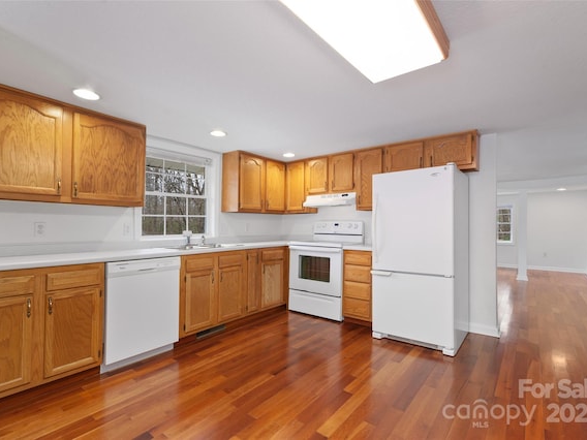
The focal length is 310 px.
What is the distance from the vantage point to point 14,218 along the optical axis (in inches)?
97.1

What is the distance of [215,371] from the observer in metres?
2.51

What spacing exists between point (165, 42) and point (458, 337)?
11.0 feet

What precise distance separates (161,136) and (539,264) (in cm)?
972

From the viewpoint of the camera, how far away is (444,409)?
2.01m

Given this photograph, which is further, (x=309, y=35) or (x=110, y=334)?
(x=110, y=334)

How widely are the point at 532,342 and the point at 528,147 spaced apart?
2302mm

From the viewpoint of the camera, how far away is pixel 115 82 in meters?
2.15

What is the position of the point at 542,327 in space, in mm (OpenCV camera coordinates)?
(2898, 1260, 3592)

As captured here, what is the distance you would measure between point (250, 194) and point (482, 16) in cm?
320

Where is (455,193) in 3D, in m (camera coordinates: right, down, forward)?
(1.52, -0.25, 2.90)

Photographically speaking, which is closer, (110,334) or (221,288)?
(110,334)

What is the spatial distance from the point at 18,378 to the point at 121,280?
0.84 metres

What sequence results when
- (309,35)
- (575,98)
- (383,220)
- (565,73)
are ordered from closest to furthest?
(309,35), (565,73), (575,98), (383,220)

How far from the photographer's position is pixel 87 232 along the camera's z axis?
287cm

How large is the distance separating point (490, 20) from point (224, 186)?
132 inches

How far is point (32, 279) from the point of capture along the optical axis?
210 centimetres

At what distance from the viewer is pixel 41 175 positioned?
7.81 ft

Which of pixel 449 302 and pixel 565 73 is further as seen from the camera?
pixel 449 302

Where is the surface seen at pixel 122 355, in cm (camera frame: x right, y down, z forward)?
(-139, 111, 252)

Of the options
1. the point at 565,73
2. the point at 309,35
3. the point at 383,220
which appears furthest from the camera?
the point at 383,220

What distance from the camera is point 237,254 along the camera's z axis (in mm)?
3598

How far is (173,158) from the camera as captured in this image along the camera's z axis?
12.3ft
